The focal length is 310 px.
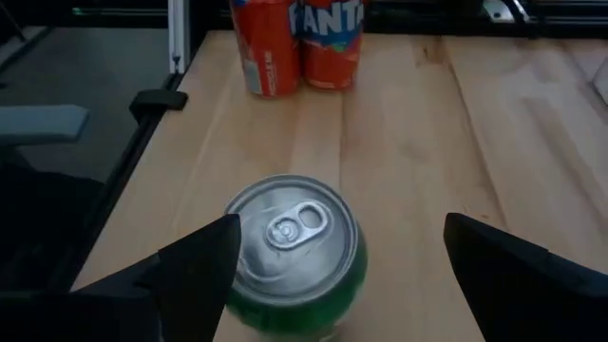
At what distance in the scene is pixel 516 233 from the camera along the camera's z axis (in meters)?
0.249

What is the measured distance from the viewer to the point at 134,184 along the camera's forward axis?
0.289 meters

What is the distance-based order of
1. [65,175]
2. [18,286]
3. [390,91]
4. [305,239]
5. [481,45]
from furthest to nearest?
1. [481,45]
2. [390,91]
3. [65,175]
4. [18,286]
5. [305,239]

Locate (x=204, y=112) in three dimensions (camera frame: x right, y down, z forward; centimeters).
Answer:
(-11.5, -6.8, 34.8)

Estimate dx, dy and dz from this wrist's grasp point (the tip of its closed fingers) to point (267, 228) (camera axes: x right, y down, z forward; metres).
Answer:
(-0.026, 0.003, 0.010)

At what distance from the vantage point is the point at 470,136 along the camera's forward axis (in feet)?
1.035

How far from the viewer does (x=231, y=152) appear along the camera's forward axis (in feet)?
1.018

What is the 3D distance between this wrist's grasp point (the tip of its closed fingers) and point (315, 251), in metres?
0.013

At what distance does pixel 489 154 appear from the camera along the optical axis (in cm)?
30.1

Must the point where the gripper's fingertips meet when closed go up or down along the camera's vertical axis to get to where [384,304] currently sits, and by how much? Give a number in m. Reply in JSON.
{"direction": "down", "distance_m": 0.075}

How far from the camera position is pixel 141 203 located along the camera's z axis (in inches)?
10.86

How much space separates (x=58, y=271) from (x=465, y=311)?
12.01 inches

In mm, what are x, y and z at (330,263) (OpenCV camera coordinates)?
(8, 32, 111)

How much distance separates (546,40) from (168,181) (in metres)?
0.513

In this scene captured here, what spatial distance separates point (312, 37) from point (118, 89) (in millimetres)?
251

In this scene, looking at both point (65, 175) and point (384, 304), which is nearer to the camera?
point (384, 304)

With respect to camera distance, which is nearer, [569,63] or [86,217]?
[86,217]

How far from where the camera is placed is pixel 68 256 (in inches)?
9.60

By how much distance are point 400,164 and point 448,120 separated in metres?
0.087

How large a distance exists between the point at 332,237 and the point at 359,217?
15.0cm

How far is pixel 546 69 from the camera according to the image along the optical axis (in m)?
0.380

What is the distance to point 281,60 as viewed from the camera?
317mm

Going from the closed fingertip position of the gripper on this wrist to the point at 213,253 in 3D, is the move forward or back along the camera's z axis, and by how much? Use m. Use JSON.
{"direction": "back", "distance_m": 0.025}

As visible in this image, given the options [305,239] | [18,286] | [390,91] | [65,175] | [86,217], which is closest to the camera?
[305,239]

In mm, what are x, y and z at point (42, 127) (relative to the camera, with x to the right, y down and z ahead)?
(-293, -50, 338)

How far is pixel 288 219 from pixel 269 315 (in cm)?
3.5
